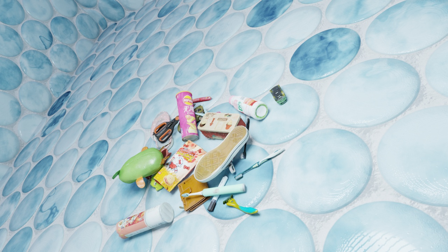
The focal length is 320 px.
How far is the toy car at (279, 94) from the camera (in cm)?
117.1
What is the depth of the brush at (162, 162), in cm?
132.9
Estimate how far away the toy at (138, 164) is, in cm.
124.5
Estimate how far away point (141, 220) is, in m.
1.102
